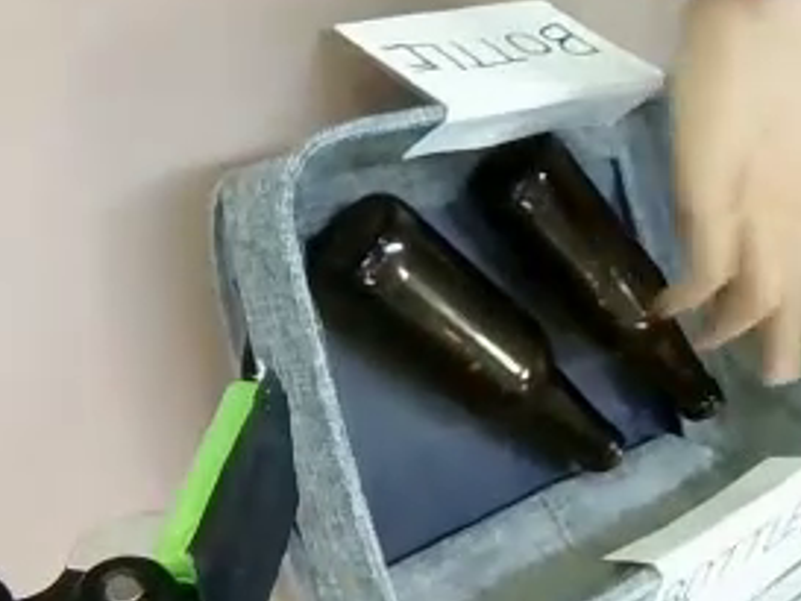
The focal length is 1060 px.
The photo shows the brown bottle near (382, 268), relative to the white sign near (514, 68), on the left.
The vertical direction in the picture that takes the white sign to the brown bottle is down.
